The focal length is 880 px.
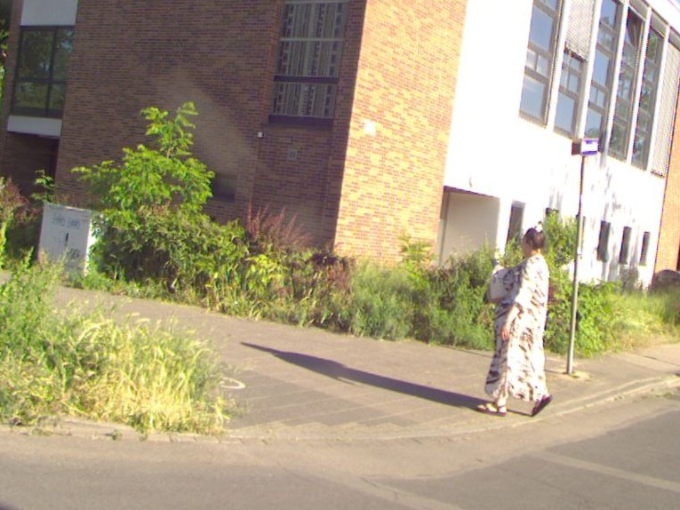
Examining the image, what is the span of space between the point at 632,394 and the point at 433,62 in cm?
914

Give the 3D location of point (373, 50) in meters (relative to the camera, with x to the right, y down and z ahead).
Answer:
(0.64, -3.61, 15.93)

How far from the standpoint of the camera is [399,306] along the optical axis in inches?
460

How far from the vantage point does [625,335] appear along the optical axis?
44.3ft

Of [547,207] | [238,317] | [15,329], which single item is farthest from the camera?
[547,207]

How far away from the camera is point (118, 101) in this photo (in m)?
19.5

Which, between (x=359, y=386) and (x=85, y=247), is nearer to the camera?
(x=359, y=386)

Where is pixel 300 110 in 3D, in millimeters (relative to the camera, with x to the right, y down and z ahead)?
(-719, -2641, 16725)

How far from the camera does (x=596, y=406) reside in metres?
9.24

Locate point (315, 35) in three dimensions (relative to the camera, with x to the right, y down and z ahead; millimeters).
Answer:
(-444, -3985, 16585)

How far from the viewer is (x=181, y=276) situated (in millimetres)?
12330

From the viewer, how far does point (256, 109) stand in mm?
17061

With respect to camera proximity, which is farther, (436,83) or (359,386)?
(436,83)

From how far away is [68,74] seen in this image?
23862 mm

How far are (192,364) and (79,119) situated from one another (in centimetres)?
1495

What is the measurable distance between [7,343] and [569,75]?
20.2 meters

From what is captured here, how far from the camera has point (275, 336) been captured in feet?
34.8

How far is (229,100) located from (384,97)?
3200 millimetres

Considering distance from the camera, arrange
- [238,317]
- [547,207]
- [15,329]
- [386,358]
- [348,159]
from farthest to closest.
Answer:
[547,207], [348,159], [238,317], [386,358], [15,329]

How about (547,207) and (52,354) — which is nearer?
(52,354)

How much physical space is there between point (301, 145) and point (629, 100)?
15.7m

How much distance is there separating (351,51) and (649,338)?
7.22 metres

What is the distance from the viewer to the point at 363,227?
16358 mm
